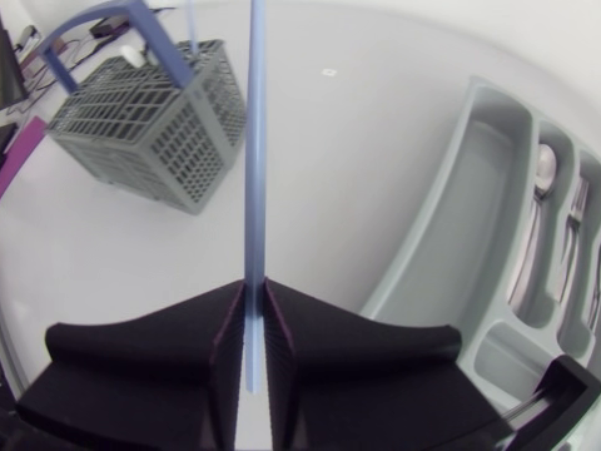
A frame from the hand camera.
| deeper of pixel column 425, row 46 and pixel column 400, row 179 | pixel column 425, row 46 |
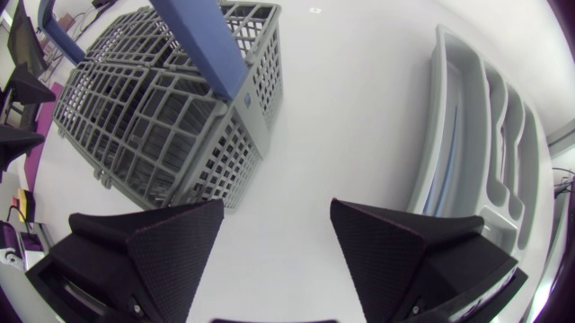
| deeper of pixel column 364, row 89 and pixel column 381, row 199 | pixel column 364, row 89 |
